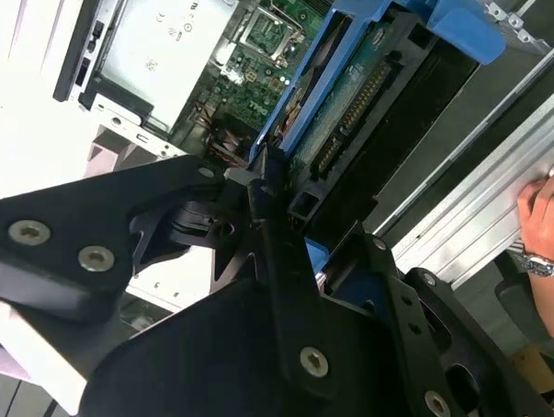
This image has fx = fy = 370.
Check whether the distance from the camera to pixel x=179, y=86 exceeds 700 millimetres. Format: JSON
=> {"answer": false}
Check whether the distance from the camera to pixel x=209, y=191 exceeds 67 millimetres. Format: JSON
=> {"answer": true}
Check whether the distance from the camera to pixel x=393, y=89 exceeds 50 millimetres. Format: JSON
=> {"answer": true}
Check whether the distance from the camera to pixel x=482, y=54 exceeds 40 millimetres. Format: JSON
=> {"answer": true}
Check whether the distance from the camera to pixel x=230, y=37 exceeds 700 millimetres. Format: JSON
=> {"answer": false}
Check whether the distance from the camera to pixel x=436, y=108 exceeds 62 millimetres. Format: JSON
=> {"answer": true}
